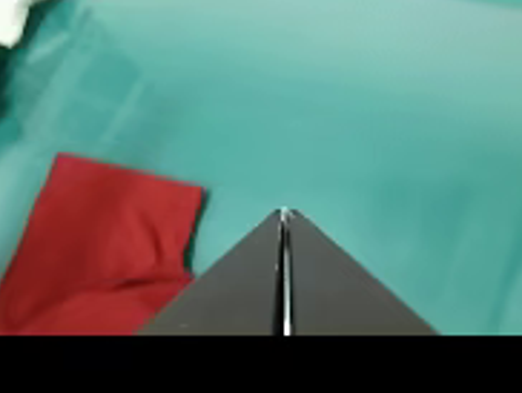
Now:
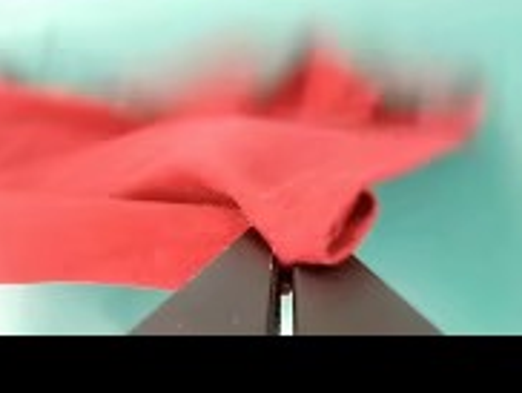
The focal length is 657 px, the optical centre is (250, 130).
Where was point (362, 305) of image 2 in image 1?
on the gripper
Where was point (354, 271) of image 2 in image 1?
on the gripper
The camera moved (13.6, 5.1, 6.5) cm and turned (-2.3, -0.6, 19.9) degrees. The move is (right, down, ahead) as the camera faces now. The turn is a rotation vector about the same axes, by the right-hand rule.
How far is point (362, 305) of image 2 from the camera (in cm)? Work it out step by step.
Match in image 1: it moves with the camera, so can't triangulate
Depth by eye ≈ 11.2 cm
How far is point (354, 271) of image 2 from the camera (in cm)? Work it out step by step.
Match in image 1: it moves with the camera, so can't triangulate
Depth by eye ≈ 12.7 cm
